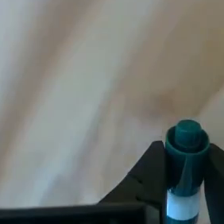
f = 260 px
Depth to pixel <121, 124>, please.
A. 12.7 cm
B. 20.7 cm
A
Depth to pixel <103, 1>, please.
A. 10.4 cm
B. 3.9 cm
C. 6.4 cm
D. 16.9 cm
A
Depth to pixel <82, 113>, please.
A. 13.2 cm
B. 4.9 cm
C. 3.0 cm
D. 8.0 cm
A
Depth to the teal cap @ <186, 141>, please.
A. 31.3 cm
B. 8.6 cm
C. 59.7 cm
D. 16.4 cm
B
